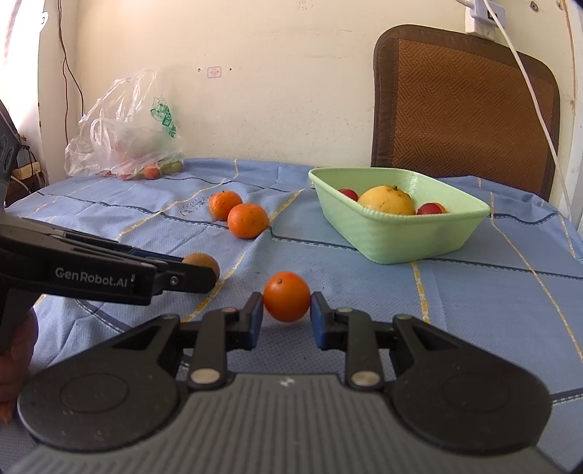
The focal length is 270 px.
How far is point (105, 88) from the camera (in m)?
0.577
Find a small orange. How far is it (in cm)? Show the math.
Position in the image: (287, 295)
Edges: (286, 271), (286, 322)
Size in the image = 322 − 271 = 51 px
Physical size ≈ 2.8 cm
Distance from the camera = focal length × physical size / size in the image = 270 × 2.8 / 51 = 14.8 cm
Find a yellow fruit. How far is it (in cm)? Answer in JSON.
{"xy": [387, 199], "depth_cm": 23.1}
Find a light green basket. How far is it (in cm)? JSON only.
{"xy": [401, 239], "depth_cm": 21.2}
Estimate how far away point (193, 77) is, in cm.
49.8
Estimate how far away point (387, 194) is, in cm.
23.4
